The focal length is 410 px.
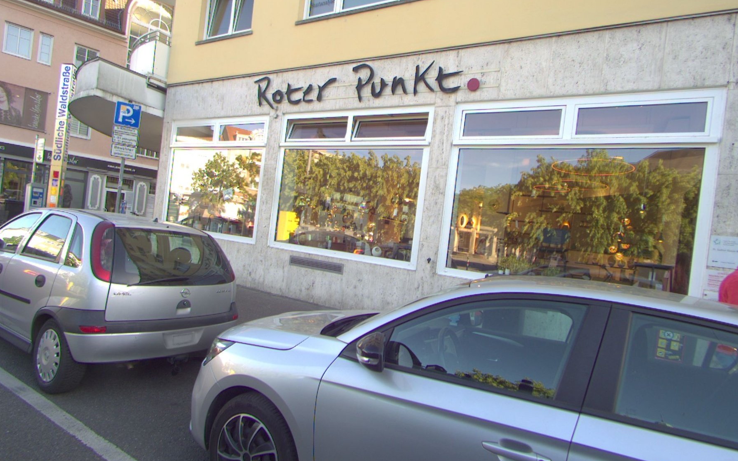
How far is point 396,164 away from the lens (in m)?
12.5

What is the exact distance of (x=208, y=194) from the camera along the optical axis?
11.1 metres

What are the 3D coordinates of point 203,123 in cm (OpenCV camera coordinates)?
(-383, -237, 948)

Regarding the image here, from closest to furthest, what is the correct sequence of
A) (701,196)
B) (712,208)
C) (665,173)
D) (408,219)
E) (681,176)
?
(712,208), (701,196), (681,176), (665,173), (408,219)

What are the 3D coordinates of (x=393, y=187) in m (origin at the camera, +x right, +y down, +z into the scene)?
(0.76, -1.25, 12.55)

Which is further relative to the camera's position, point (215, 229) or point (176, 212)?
point (176, 212)

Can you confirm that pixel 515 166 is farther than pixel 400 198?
No

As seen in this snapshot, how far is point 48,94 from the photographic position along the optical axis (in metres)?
22.4

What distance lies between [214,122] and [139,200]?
1938 centimetres

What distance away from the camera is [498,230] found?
37.1 feet

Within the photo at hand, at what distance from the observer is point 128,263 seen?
3.57 m

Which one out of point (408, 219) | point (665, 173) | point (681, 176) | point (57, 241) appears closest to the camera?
point (57, 241)

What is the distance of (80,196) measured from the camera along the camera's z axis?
23787 millimetres

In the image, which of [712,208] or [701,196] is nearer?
[712,208]

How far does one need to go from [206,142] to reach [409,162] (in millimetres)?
6196

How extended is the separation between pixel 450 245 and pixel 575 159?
2.31 m

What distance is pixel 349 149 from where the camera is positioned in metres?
7.46

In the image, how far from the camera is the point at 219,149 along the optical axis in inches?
362

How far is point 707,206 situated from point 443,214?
10.6ft

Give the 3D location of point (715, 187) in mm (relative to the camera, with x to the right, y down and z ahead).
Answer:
(4066, -483, 4857)

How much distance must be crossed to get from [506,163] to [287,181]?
6.26 meters

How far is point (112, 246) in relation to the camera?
339 cm

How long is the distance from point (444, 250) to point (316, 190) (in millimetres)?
14245
